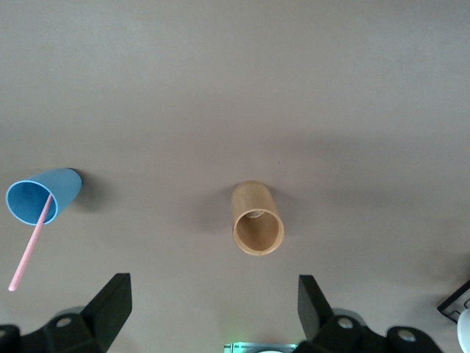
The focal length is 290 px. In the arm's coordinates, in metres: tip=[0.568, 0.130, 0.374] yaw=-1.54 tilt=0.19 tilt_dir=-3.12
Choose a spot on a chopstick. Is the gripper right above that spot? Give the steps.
Chopstick: at (31, 247)
Going straight down, the gripper lands at: (229, 148)
Offset right in the picture ≈ -0.302 m
Offset up in the picture ≈ -0.124 m
Picture right, in the arm's axes = (cos(yaw), sin(yaw)) = (cos(-1.54), sin(-1.54)) = (0.031, -1.000)
Picture up, in the arm's axes = (-sin(yaw), cos(yaw)) = (1.000, 0.031)
Move = offset right * picture right + offset up * picture up = -0.302 * (0.031, -1.000) + (-0.124) * (1.000, 0.031) = (-0.133, 0.298) m
New position = tip + move = (0.568, 0.130) + (-0.133, 0.298) = (0.435, 0.428) m
Distance to move = sqrt((-0.133)^2 + 0.298^2) = 0.326 m
Lined up (within 0.02 m)? 0.326 >= 0.02, so no
